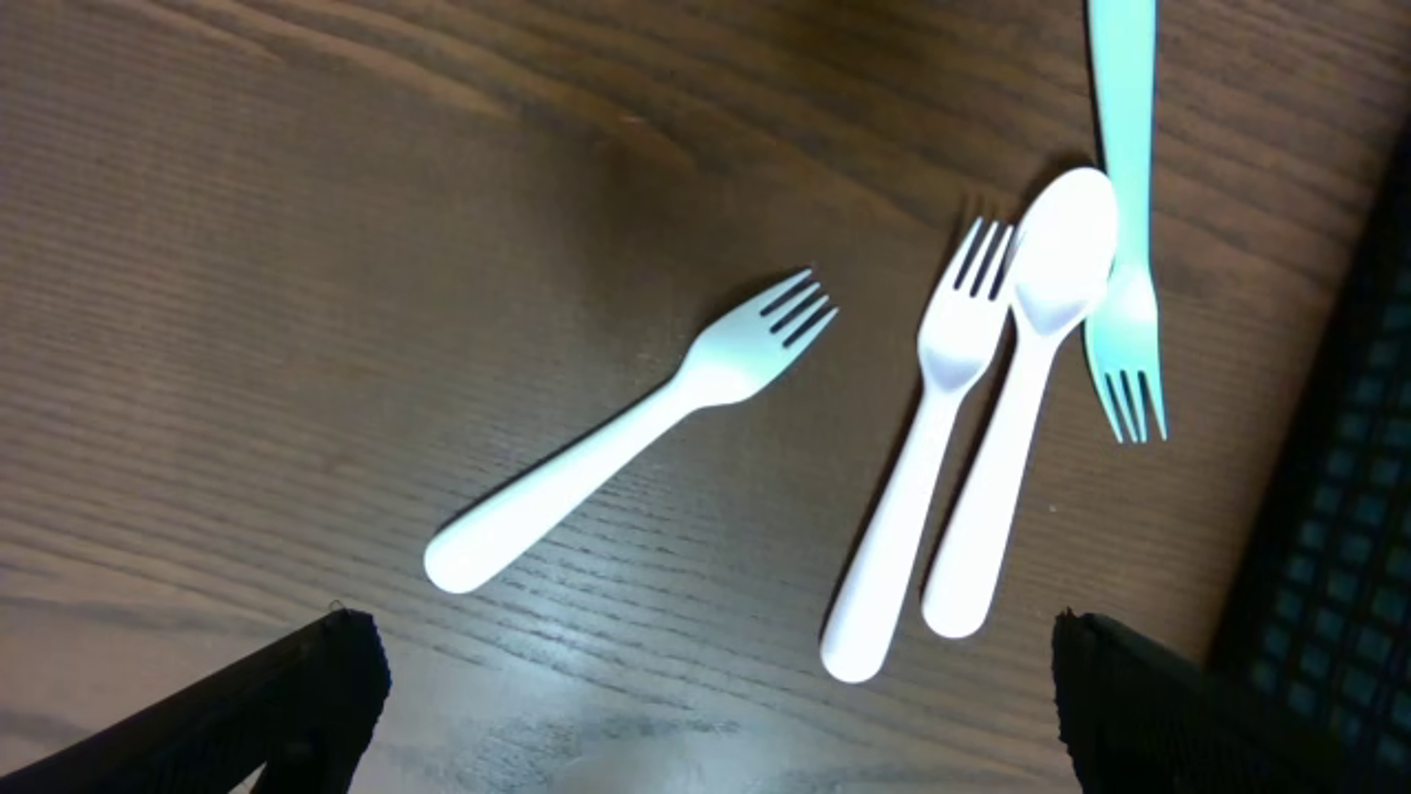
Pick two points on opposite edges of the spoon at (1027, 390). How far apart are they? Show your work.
Real size ≈ 16.0 cm
Opposite edges: (964, 635), (1086, 167)
Apparent size = √((1086 - 964)² + (635 - 167)²) = 484 px
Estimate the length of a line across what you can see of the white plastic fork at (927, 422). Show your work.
Real size ≈ 16.2 cm
Opposite edges: (836, 678), (998, 225)
Apparent size = √((998 - 836)² + (678 - 225)²) = 481 px
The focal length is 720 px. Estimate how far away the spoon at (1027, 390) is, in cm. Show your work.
Distance from the camera = focal length × real size / apparent size = 720 × 16.0 / 484 = 23.8 cm
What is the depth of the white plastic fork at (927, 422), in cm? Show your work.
Distance from the camera = focal length × real size / apparent size = 720 × 16.2 / 481 = 24.2 cm
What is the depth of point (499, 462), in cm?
23.7
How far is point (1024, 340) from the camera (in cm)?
23.6
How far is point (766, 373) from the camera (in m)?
0.230
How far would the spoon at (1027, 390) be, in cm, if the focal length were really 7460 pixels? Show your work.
Distance from the camera = focal length × real size / apparent size = 7460 × 16.0 / 484 = 246.6 cm
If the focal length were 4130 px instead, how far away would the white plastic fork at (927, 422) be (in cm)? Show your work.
Distance from the camera = focal length × real size / apparent size = 4130 × 16.2 / 481 = 139.1 cm
